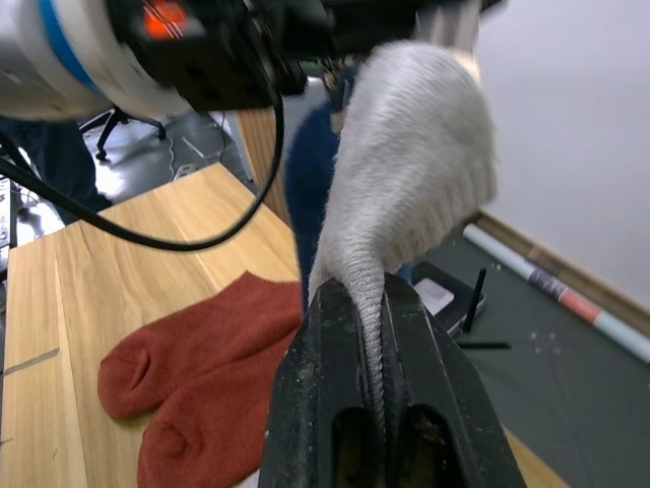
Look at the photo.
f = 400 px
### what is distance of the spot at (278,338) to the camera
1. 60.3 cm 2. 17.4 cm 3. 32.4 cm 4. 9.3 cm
3

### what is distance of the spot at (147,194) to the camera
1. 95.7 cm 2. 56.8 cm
2

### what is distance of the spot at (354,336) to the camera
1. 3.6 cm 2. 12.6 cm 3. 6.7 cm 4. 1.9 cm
3

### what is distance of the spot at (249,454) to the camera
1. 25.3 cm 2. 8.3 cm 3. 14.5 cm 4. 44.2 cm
1

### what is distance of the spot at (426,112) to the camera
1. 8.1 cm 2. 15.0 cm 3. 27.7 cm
1

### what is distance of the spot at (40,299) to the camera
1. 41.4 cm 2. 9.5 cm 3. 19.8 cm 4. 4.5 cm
1

